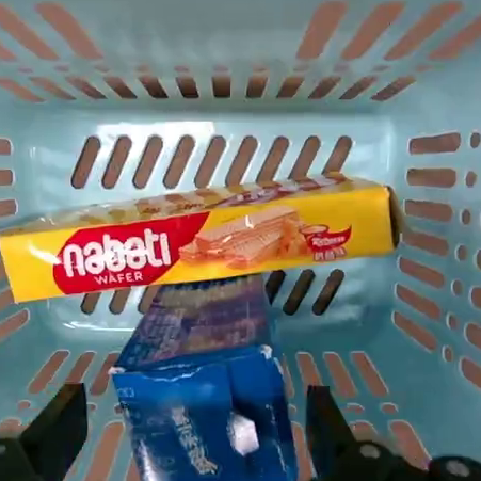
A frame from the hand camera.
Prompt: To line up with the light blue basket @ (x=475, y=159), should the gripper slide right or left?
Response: right

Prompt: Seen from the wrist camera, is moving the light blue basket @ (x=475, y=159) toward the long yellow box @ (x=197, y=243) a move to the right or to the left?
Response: left

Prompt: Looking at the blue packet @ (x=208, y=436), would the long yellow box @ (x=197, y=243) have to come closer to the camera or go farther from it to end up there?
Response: closer

